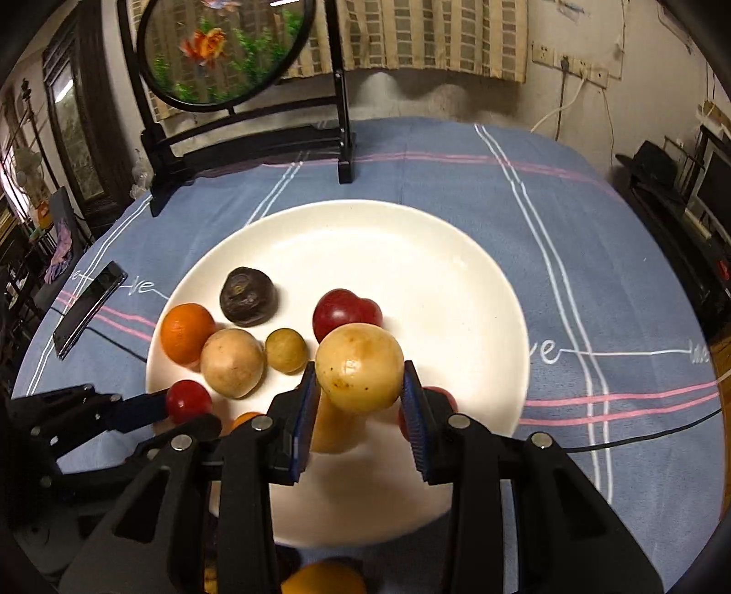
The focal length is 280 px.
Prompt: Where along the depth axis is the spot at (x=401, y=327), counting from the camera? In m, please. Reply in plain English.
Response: The spot at (x=401, y=327) appears at a camera distance of 0.189m.

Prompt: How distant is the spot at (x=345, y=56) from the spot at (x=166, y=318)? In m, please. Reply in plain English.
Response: The spot at (x=166, y=318) and the spot at (x=345, y=56) are 0.877m apart.

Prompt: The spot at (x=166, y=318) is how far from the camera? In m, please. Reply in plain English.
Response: From the viewpoint of this photo, the spot at (x=166, y=318) is 0.157m away.

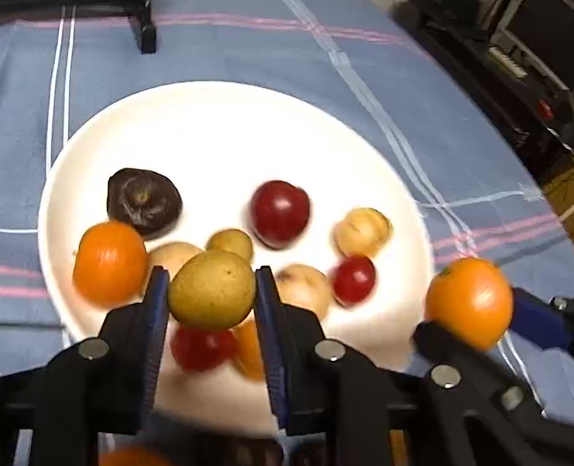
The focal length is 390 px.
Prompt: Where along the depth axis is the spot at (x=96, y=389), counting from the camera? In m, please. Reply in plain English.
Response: The spot at (x=96, y=389) appears at a camera distance of 0.069m.

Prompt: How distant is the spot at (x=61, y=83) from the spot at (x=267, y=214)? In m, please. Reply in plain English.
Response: The spot at (x=267, y=214) and the spot at (x=61, y=83) are 0.225m apart.

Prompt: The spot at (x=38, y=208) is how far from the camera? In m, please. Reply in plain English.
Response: From the viewpoint of this photo, the spot at (x=38, y=208) is 0.215m away.

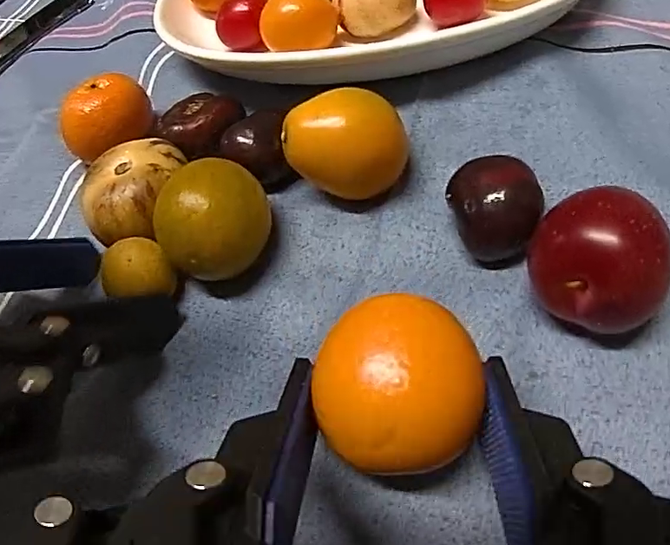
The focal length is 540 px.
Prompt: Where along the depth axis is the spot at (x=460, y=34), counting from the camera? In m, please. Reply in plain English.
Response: The spot at (x=460, y=34) appears at a camera distance of 0.177m.

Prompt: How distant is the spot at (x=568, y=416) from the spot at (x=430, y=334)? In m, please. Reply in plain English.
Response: The spot at (x=430, y=334) and the spot at (x=568, y=416) are 0.050m apart.

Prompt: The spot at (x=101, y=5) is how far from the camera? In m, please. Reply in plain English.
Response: From the viewpoint of this photo, the spot at (x=101, y=5) is 0.392m away.

